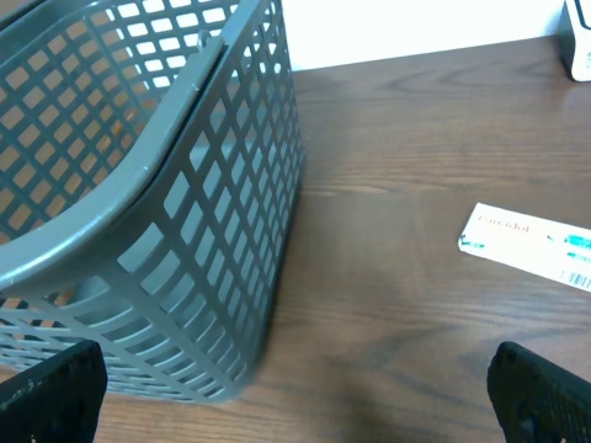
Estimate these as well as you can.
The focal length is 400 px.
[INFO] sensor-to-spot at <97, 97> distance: 19.4 in
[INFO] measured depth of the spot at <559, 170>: 18.0 in
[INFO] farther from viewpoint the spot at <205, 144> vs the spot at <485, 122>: The spot at <485, 122>
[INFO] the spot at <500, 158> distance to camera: 19.3 in
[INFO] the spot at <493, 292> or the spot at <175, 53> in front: The spot at <493, 292>
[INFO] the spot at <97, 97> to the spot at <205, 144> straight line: 12.6 in
